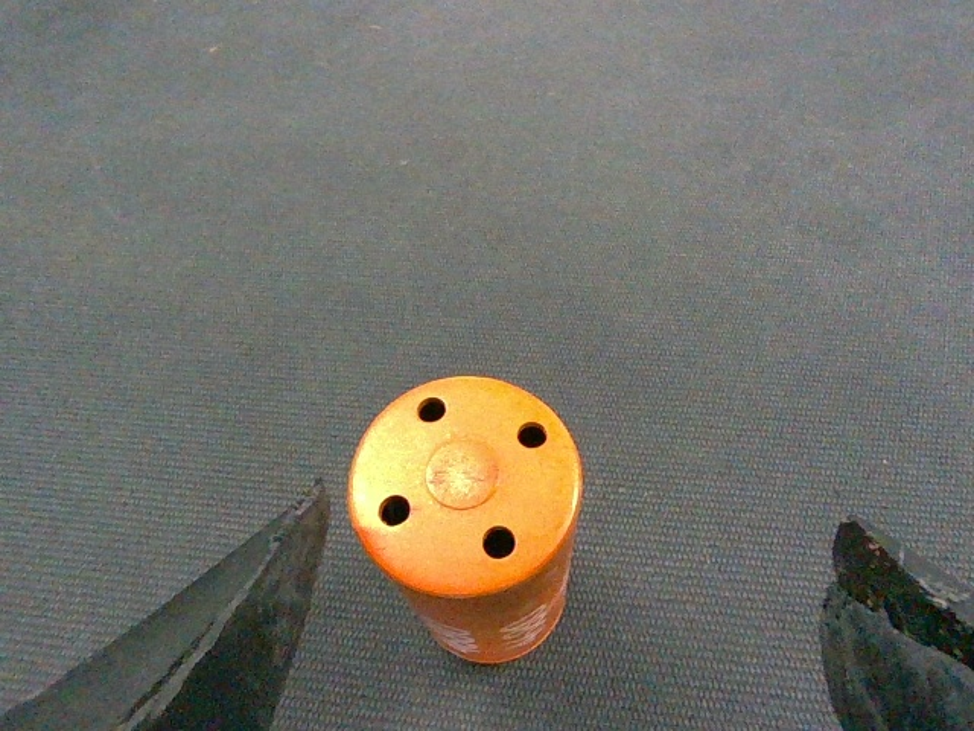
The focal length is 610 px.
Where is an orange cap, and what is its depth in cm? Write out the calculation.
Position in the image: (464, 488)
Endpoints: (348, 498), (571, 534)
Size in the image = sqrt((571 - 348)^2 + (534 - 498)^2) = 226 px
Actual size: about 4.1 cm
Depth = focal length * actual size / size in the image = 610 * 4.1 / 226 = 11.1 cm
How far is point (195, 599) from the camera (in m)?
0.077
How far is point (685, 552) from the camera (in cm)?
18.6
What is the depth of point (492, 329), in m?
0.240
